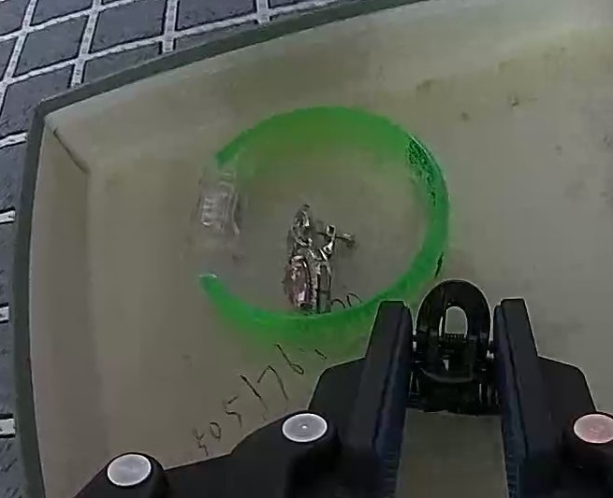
- Compare the depth of point <144, 28> and point <155, 288>; which is closer to the camera?
= point <155, 288>
- How far away does point <345, 45> sit from the point where this was shot? Use m. A rough figure will do. Just the number.
= 0.18
- What's the difference between how far point <130, 246> is and how far point <258, 309> is from the camera? Use m. A rough figure will do. Just the number.
= 0.03
